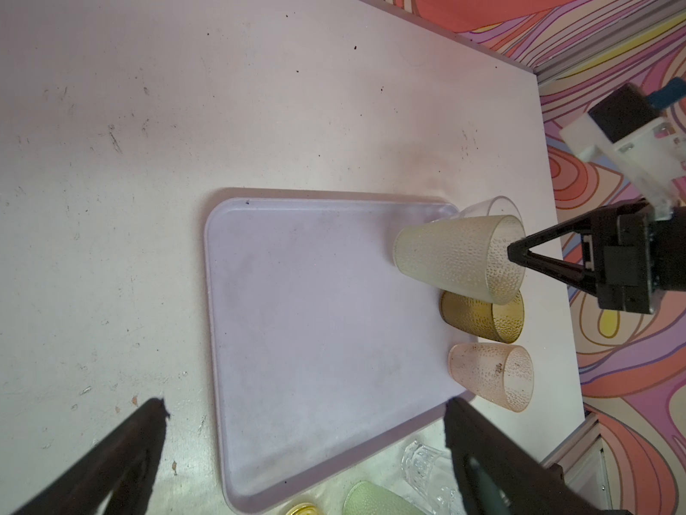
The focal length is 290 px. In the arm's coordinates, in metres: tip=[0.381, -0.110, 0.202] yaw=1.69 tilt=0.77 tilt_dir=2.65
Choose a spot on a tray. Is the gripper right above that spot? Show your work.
Tray: pixel (332, 338)
Spot straight below the gripper: (200, 341)
Offset right in the image ≈ 0.140 m
Offset up in the image ≈ -0.007 m
Image right, in the arm's axes = (cos(yaw), sin(yaw)) = (cos(1.69), sin(1.69)) = (-0.119, 0.993)
Image up, in the arm's axes = (-sin(yaw), cos(yaw)) = (-0.993, -0.119)
Move = offset right × image right + offset up × image up = 0.140 × (-0.119, 0.993) + (-0.007) × (-0.993, -0.119) = (-0.010, 0.140) m
New position = tip + move = (0.381, -0.110) + (-0.010, 0.140) = (0.371, 0.030) m
Length of the move = √((-0.010)² + 0.140²) = 0.140 m
Lined up (within 0.02 m)? 0.140 ≥ 0.02, so no
